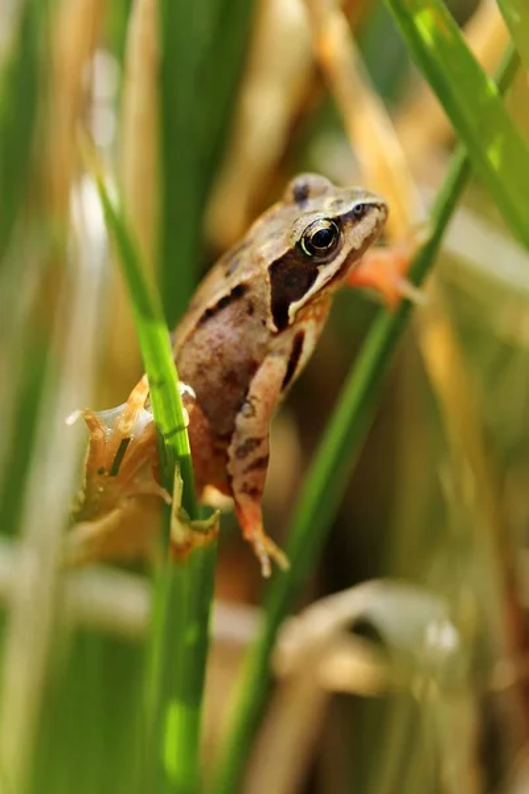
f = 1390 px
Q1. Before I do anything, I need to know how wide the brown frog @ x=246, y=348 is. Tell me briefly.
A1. The brown frog @ x=246, y=348 is roughly 18 millimetres across.

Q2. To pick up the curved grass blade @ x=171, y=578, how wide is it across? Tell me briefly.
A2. To grasp the curved grass blade @ x=171, y=578, the gripper must open about 6 millimetres.

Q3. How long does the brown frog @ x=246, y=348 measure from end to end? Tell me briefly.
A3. At its longest, the brown frog @ x=246, y=348 measures roughly 59 millimetres.

